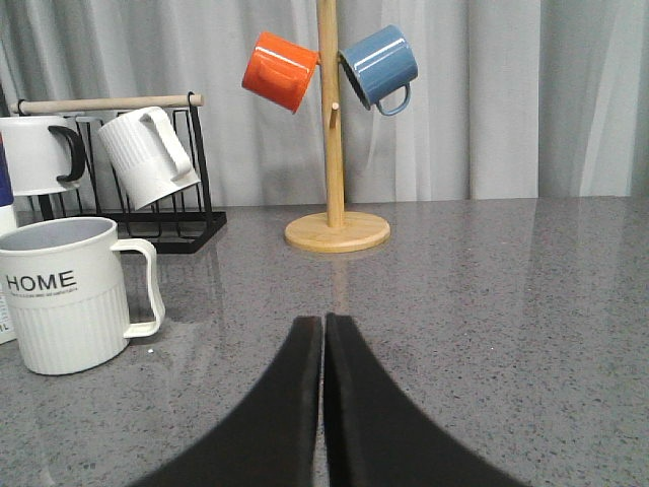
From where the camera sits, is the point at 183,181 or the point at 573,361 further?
the point at 183,181

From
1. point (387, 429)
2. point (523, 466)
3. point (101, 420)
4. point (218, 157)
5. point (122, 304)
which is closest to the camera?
point (387, 429)

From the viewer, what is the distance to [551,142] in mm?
733

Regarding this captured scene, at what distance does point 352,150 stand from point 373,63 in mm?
213

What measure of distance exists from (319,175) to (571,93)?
376 mm

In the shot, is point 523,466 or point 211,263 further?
point 211,263

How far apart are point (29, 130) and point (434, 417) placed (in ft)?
1.769

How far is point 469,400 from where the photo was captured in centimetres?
31.0

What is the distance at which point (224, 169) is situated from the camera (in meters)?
0.803

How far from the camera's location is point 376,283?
1.599 ft

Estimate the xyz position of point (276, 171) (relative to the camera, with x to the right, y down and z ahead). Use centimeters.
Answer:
(-7.1, -9.5, 79.4)

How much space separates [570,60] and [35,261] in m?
0.689

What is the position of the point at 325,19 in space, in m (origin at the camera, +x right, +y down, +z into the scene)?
(0.004, -0.237, 0.563)

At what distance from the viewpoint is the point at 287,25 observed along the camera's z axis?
72.0 centimetres

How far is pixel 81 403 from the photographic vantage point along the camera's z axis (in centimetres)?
32.5

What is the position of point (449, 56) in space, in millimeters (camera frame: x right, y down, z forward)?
(184, -251, 720)

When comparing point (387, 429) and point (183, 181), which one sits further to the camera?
point (183, 181)

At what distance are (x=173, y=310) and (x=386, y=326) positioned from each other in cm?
18.9

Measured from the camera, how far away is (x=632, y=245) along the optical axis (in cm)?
55.3

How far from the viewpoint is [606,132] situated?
70.8 cm

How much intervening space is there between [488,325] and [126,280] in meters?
0.353

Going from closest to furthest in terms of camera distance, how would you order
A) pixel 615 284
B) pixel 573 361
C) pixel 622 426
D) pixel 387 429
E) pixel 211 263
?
1. pixel 387 429
2. pixel 622 426
3. pixel 573 361
4. pixel 615 284
5. pixel 211 263

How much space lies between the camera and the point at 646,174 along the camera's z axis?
2.387 ft
